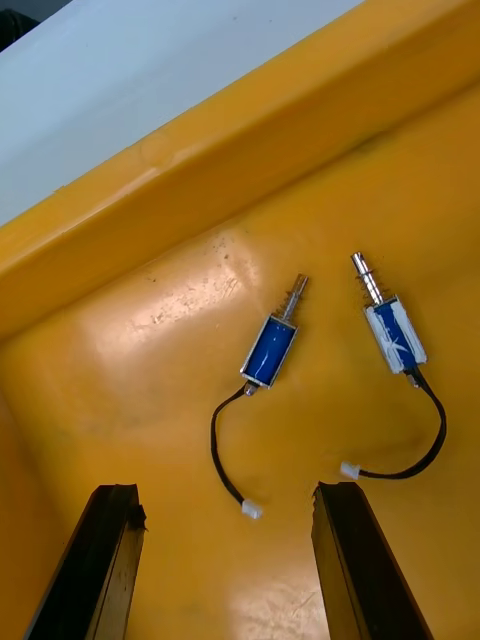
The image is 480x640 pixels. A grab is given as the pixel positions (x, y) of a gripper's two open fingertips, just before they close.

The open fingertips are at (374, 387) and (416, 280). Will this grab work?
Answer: Yes

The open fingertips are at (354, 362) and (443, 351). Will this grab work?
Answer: Yes

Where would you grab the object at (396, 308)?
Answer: [[350, 351], [434, 315]]

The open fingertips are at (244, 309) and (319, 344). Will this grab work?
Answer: Yes

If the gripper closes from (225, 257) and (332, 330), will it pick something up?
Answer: No

